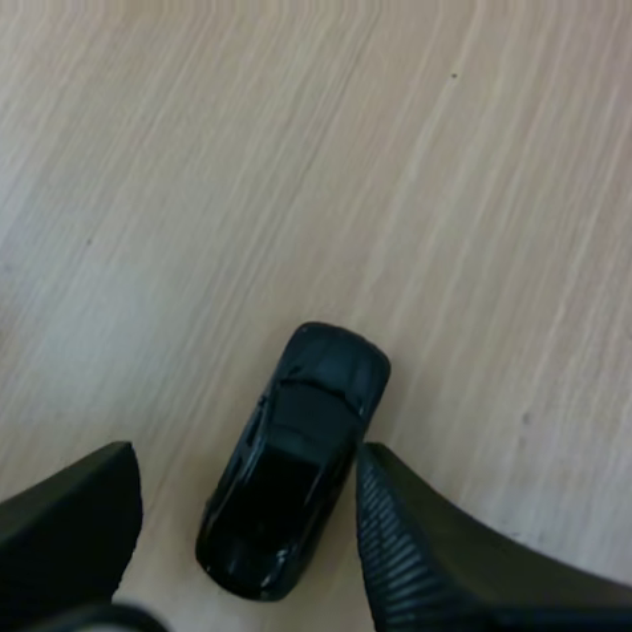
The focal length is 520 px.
Tell me which of the car near (292, 458) and the table near (475, 199) is more distant from the lens. The table.
